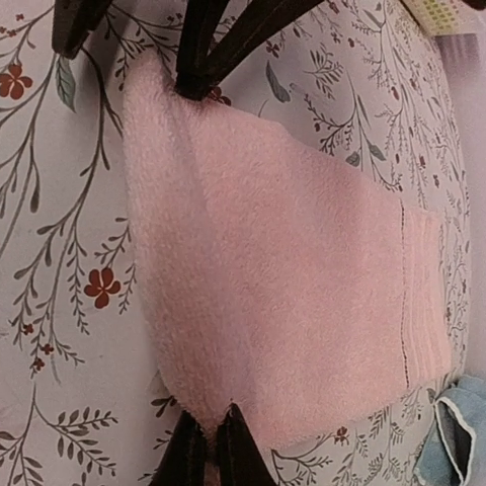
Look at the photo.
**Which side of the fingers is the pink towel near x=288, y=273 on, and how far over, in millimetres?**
38 right

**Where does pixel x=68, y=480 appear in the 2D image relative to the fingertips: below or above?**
below

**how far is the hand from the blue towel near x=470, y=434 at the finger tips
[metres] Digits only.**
0.343

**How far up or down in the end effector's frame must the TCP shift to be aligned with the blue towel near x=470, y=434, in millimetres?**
198 down

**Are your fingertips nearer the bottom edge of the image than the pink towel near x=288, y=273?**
yes

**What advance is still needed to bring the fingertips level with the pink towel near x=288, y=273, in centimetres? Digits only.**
8.0

